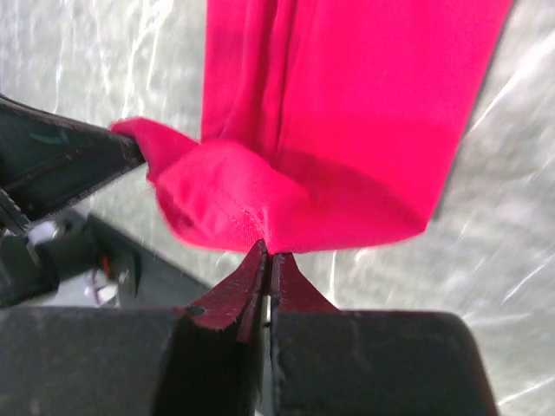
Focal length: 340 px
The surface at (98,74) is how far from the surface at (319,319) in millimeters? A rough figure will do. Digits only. 423
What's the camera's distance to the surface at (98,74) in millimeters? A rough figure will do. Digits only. 368
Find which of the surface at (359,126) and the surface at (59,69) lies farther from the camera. surface at (59,69)
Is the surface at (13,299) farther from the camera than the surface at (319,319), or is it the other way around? surface at (13,299)
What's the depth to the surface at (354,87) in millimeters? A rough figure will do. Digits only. 210
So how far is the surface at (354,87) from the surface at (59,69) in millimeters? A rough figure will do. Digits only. 389
